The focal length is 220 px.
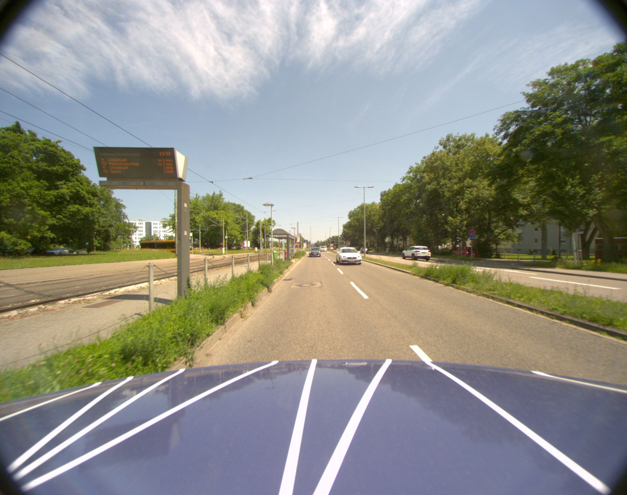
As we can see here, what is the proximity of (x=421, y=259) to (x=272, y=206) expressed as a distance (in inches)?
698

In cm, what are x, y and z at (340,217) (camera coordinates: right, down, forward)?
(627, -792, 5350)

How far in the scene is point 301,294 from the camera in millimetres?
7961

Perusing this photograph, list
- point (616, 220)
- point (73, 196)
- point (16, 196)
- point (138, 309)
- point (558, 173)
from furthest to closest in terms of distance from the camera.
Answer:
point (73, 196) → point (616, 220) → point (16, 196) → point (558, 173) → point (138, 309)

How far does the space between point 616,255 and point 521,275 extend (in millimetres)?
12524

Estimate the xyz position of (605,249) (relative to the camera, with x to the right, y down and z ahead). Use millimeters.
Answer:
(22380, -10, 16949)

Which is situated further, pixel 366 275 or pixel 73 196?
pixel 73 196

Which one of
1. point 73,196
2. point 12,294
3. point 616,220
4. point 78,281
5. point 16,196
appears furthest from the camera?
point 73,196

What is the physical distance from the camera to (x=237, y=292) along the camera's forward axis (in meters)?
5.63

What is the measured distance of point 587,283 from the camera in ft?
31.2

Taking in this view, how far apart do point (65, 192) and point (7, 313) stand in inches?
1328

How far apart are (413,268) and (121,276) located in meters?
16.1

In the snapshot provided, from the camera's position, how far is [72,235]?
37.1 m

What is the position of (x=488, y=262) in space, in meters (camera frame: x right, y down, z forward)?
(16.68, 1.21, 21.12)

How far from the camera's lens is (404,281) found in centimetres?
981

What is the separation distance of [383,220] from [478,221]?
107ft

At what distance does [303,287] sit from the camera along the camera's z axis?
9304 mm

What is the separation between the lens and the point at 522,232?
46.6 metres

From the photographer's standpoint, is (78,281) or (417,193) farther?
(417,193)

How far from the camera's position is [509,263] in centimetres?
1922

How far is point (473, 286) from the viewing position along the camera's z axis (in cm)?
750

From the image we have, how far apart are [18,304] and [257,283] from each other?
20.8ft

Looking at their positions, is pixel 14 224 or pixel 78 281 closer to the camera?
pixel 78 281
